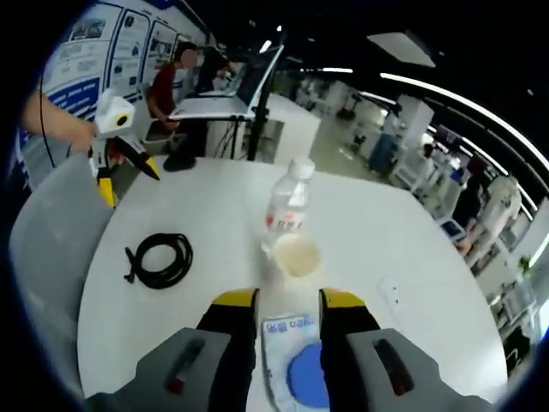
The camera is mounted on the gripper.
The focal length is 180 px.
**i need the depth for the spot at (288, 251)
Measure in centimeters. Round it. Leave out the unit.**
24

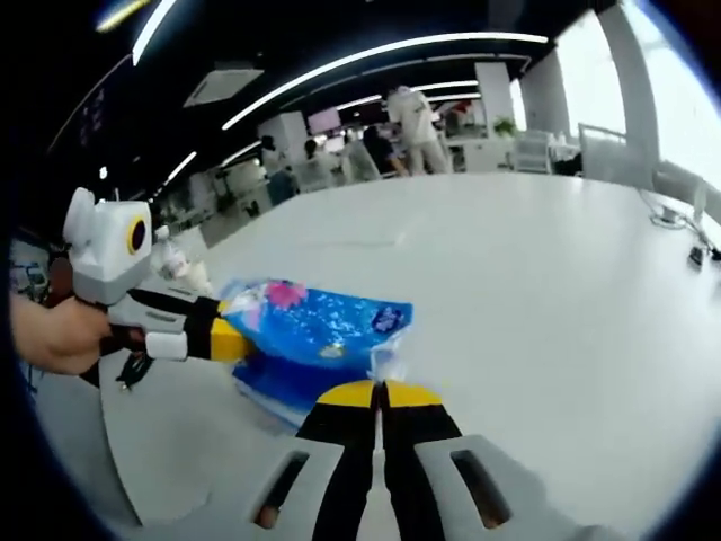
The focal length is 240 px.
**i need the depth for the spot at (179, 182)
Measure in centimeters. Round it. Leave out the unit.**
396

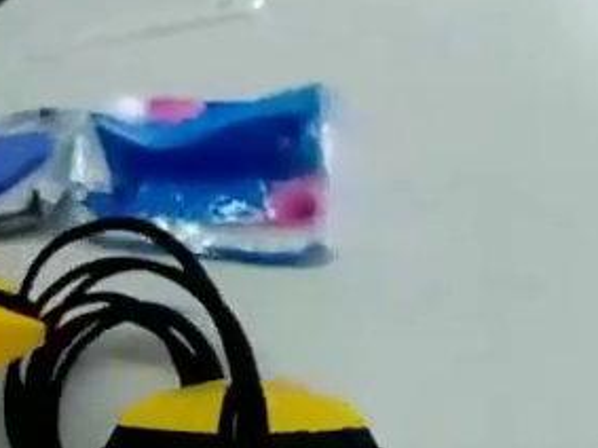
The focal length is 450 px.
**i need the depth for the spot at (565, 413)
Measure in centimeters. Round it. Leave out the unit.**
12

